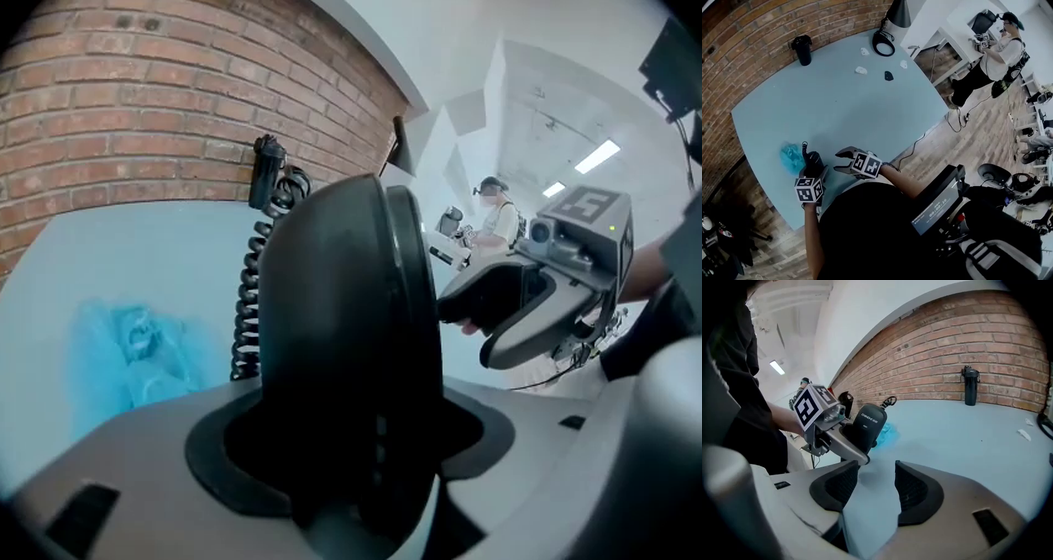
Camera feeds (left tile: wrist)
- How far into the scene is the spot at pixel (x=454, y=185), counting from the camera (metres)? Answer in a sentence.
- Looking through the camera, the spot at pixel (x=454, y=185) is about 1.939 m away.
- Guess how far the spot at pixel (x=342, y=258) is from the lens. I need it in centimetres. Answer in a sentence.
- The range from the camera to the spot at pixel (x=342, y=258) is 6.6 cm.
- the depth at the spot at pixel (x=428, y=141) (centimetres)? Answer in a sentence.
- The camera is separated from the spot at pixel (x=428, y=141) by 74.9 cm.
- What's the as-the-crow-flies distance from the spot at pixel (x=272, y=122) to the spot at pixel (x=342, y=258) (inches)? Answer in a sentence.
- The actual distance between the spot at pixel (x=272, y=122) and the spot at pixel (x=342, y=258) is close to 24.9 in.
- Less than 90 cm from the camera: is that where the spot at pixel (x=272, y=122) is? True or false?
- True.
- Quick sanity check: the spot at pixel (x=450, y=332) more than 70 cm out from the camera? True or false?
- False.
